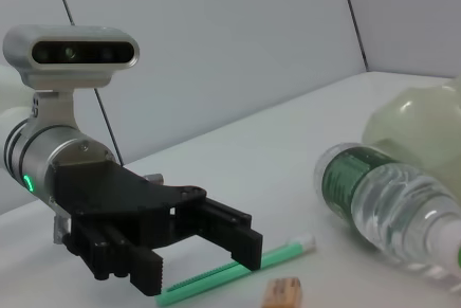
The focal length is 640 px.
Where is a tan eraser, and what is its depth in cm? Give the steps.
Position in the image: (281, 299)
Edges: (262, 301), (301, 297)
Apparent span = √((301 − 262)² + (301 − 297)²) = 39 px
Actual span ≈ 2.5 cm
Distance from the camera = focal length × actual span ÷ apparent span = 640 × 2.5 ÷ 39 = 41.0 cm
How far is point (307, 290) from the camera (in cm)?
44.3
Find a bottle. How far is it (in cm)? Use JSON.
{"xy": [398, 203], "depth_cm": 41.4}
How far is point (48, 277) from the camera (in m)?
0.601
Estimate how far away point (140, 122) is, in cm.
90.8
